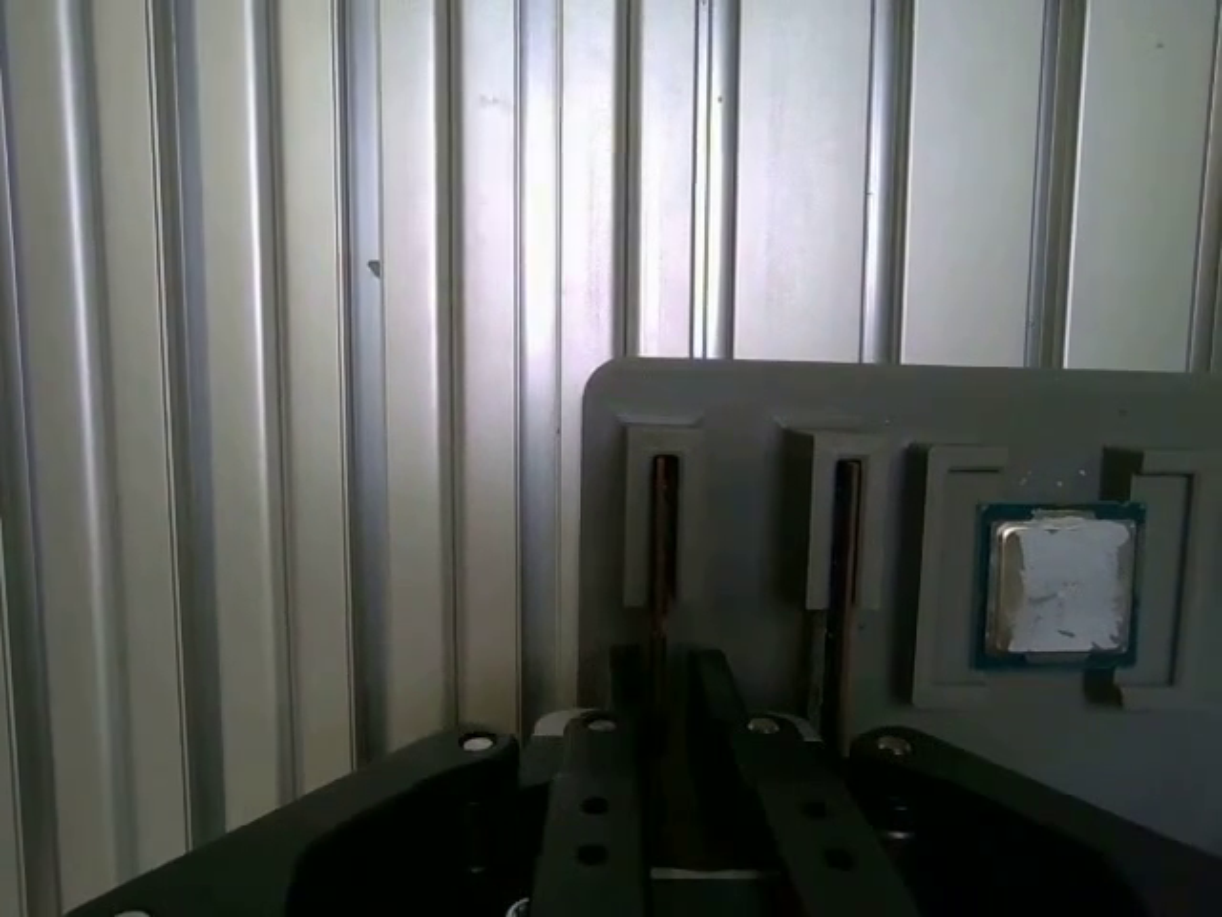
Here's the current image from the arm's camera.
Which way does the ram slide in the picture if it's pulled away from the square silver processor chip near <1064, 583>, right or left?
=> left
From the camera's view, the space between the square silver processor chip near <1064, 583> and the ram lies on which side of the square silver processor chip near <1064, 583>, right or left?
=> left
